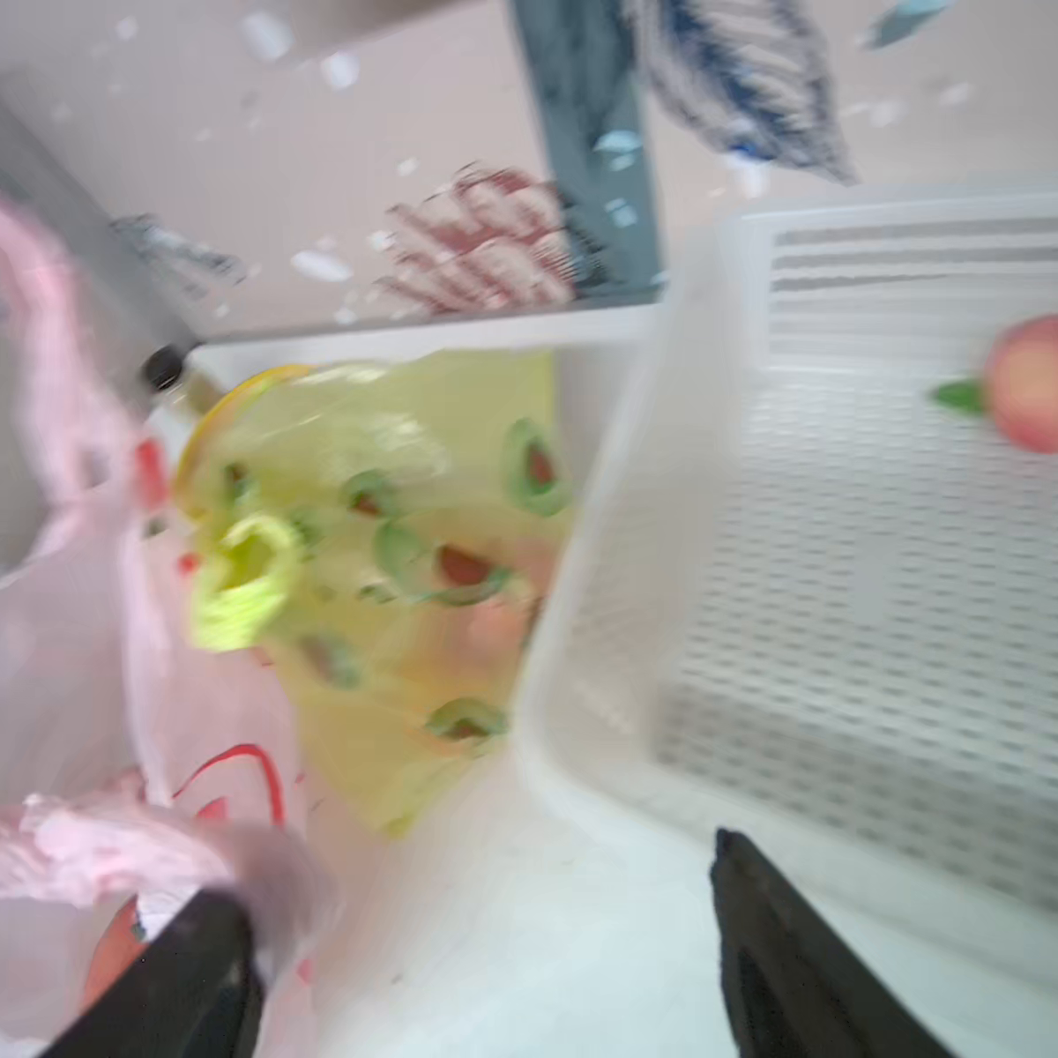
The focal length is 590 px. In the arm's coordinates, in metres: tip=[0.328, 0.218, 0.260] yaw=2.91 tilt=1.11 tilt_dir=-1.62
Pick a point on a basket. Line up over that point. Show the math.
Basket: pixel (949, 659)
Going straight down, the gripper lands at: (668, 940)
Error right in the image: about 0.156 m
Error up in the image: about 0.109 m
Image right, in the arm's axes = (cos(yaw), sin(yaw)) = (cos(2.91), sin(2.91)) = (-0.973, 0.230)
Image up, in the arm's axes = (-sin(yaw), cos(yaw)) = (-0.230, -0.973)
Move = error right * image right + error up * image up = 0.156 * (-0.973, 0.230) + 0.109 * (-0.230, -0.973) = (-0.177, -0.070) m
New position = tip + move = (0.328, 0.218) + (-0.177, -0.070) = (0.151, 0.148) m
Distance to move = sqrt((-0.177)^2 + (-0.070)^2) = 0.190 m
Already lined up (within 0.02 m)? 0.190 >= 0.02, so no
